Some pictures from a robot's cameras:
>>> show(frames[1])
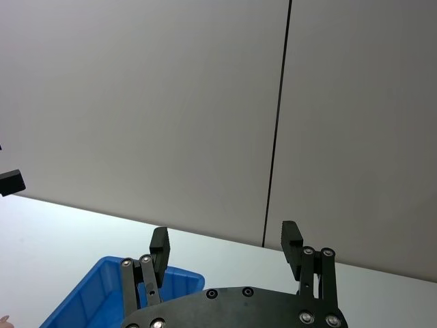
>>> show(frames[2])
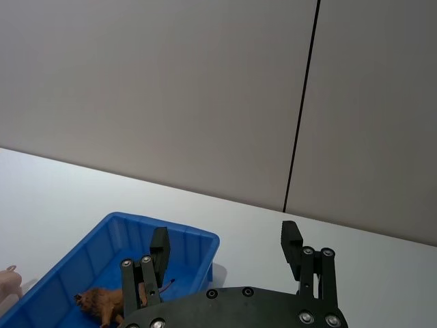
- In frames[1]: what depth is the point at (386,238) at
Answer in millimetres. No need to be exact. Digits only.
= 489
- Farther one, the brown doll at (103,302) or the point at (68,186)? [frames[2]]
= point at (68,186)
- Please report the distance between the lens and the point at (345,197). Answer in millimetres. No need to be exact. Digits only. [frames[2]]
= 474
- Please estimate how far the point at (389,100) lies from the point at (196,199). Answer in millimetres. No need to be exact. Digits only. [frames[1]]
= 392
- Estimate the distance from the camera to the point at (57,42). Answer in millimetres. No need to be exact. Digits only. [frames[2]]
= 538
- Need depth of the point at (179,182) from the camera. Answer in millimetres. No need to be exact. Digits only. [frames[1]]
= 577
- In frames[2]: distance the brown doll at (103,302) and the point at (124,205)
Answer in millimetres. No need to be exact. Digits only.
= 236
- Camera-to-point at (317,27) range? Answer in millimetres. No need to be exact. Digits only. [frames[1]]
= 405
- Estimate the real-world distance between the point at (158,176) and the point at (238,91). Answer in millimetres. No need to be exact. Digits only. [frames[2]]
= 265
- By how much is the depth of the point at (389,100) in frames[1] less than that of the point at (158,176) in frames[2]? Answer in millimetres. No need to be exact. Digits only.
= 190
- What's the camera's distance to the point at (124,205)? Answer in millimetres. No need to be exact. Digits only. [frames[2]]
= 536
